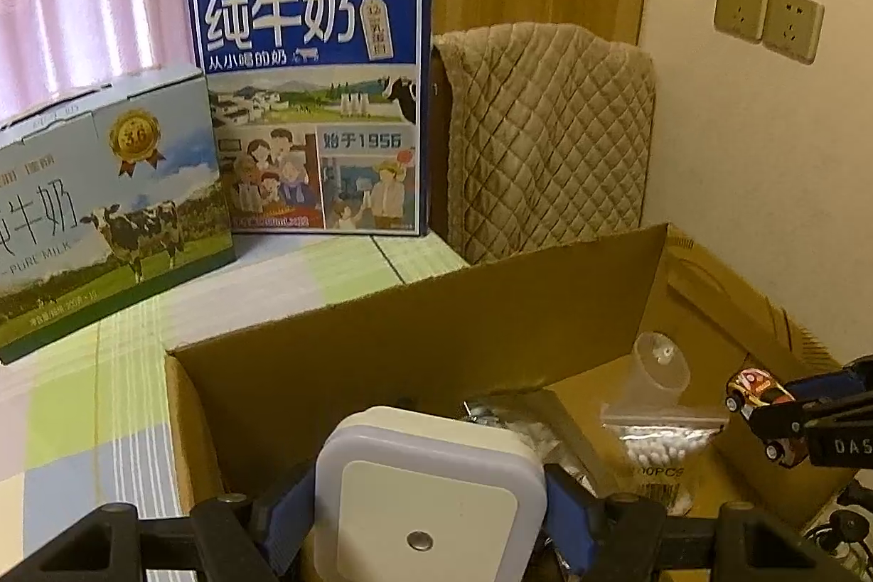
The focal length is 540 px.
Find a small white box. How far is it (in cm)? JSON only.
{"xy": [430, 509], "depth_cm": 12.4}
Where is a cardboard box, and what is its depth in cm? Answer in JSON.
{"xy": [79, 208], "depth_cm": 35.2}
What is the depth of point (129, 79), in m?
0.36
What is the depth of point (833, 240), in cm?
49.1
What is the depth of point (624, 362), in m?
0.40
